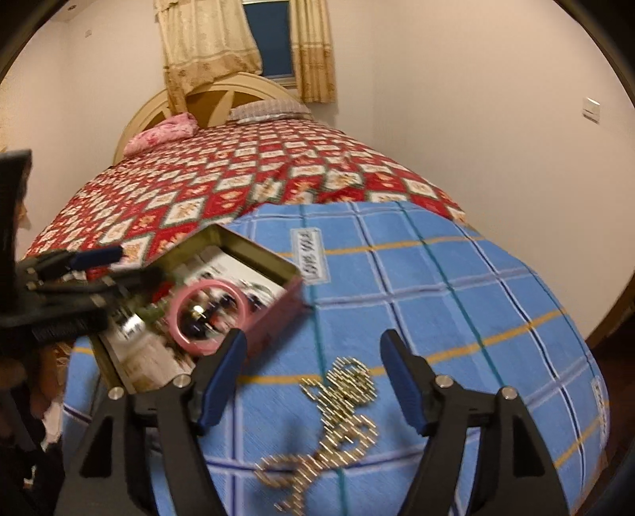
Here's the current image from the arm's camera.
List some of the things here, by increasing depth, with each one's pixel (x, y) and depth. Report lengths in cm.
- pink bangle: [200, 348], 18.2 cm
- red patterned bedspread: [146, 203], 49.8 cm
- pink pillow: [183, 126], 142.8 cm
- striped pillow: [261, 110], 151.2 cm
- wooden headboard: [211, 104], 162.5 cm

